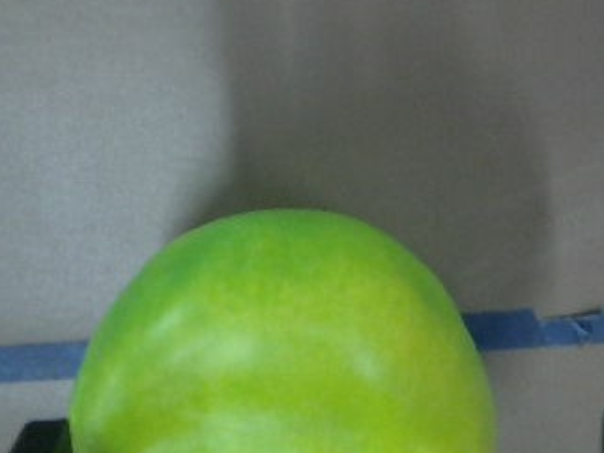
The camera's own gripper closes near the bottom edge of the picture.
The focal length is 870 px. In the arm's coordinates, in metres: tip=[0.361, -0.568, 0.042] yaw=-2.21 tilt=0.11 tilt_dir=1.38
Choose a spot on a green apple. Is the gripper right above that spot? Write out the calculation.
Green apple: pixel (283, 397)
Spot straight below the gripper: (331, 435)
Gap right in the image ≈ -0.008 m
Gap up in the image ≈ 0.017 m
Image right, in the arm's axes = (cos(yaw), sin(yaw)) = (cos(-2.21), sin(-2.21)) = (-0.597, -0.803)
Image up, in the arm's axes = (-sin(yaw), cos(yaw)) = (0.803, -0.597)
Move = gap right * image right + gap up * image up = -0.008 * (-0.597, -0.803) + 0.017 * (0.803, -0.597) = (0.018, -0.004) m
Goal = tip + move = (0.361, -0.568) + (0.018, -0.004) = (0.379, -0.572) m
Distance to move = sqrt(0.018^2 + (-0.004)^2) = 0.018 m
Lined up (within 0.02 m)? 0.018 < 0.02, so yes
